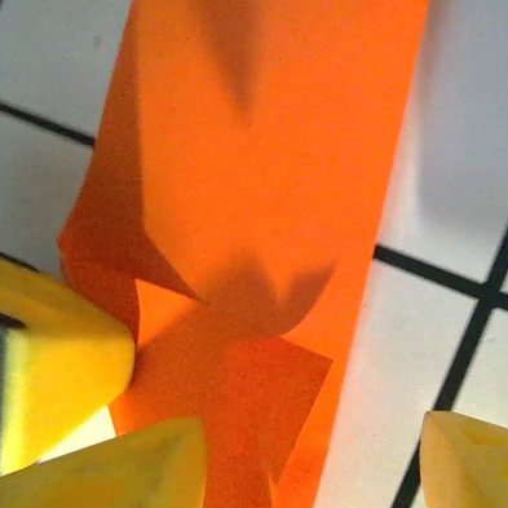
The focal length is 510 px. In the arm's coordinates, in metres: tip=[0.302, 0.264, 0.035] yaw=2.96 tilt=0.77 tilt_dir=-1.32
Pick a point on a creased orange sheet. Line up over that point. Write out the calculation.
Creased orange sheet: at (220, 229)
Going straight down, the gripper lands at: (353, 426)
Offset right in the picture ~ -0.034 m
Offset up in the picture ~ 0.050 m
Picture right, in the arm's axes = (cos(yaw), sin(yaw)) = (cos(2.96), sin(2.96)) = (-0.984, 0.181)
Picture up, in the arm's axes = (-sin(yaw), cos(yaw)) = (-0.181, -0.984)
Move = offset right * picture right + offset up * picture up = -0.034 * (-0.984, 0.181) + 0.050 * (-0.181, -0.984) = (0.024, -0.055) m
New position = tip + move = (0.302, 0.264) + (0.024, -0.055) = (0.326, 0.209) m
Length of the move = sqrt(0.024**2 + (-0.055)**2) = 0.060 m
Lined up before moving (within 0.02 m)? 0.060 >= 0.02, so no
